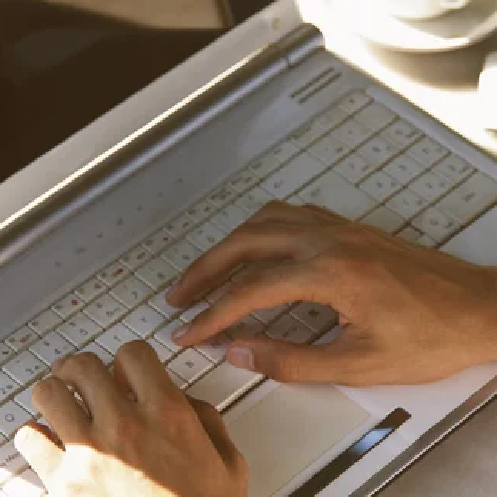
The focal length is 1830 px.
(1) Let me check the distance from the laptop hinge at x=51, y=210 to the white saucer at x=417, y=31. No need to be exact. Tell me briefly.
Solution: About 24 centimetres, straight-line.
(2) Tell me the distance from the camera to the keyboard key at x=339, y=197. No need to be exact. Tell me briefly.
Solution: Roughly 100 centimetres from the viewpoint.
